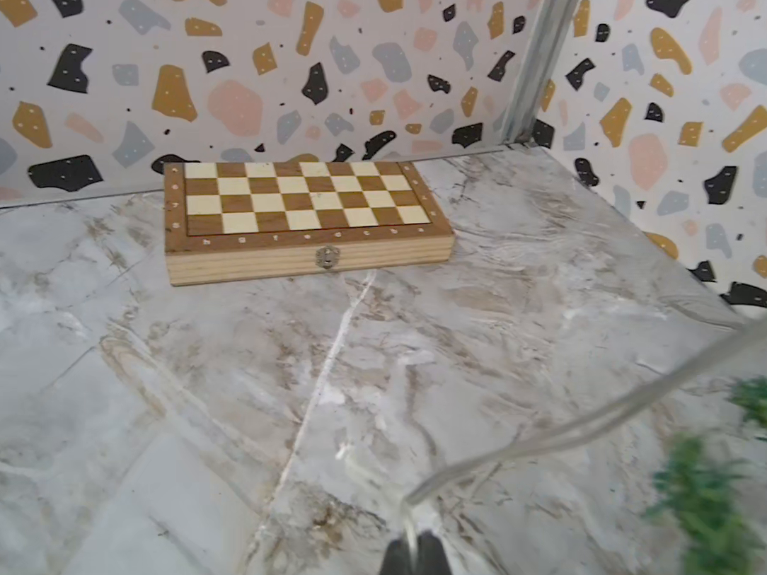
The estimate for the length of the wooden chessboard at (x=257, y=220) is 23.6 cm.
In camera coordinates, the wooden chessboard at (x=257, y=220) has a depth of 39.2 cm.
